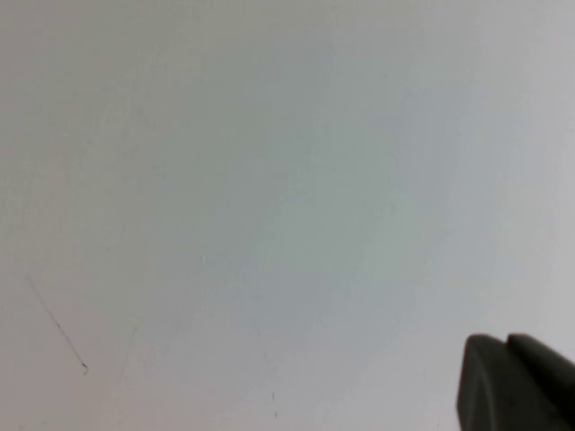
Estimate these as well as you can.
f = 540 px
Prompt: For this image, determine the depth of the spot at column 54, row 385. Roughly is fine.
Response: approximately 526 mm

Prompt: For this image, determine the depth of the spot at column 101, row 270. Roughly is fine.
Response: approximately 518 mm

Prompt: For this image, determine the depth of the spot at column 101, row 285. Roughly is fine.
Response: approximately 520 mm

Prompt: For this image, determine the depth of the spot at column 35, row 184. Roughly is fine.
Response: approximately 495 mm

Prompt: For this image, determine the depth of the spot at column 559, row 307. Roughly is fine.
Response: approximately 570 mm

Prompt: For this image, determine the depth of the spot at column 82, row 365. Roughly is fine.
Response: approximately 527 mm

